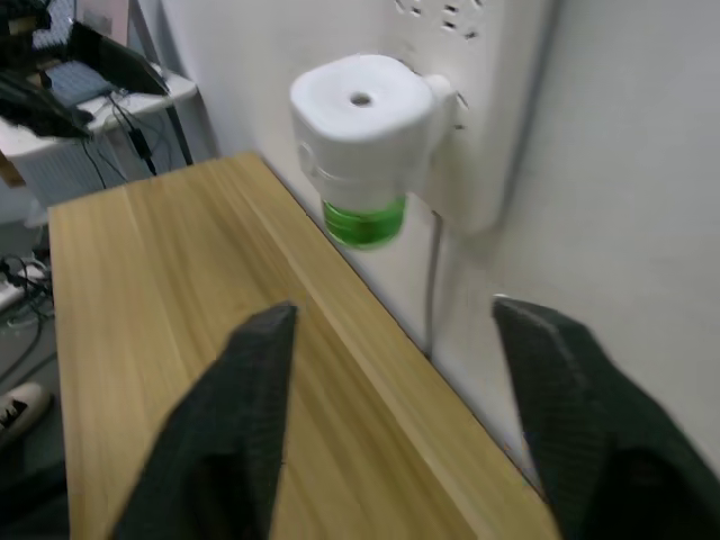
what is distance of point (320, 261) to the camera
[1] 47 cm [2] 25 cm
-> 1
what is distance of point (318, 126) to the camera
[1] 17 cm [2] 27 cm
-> 1
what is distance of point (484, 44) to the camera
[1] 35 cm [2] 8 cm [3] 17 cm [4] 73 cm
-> 3
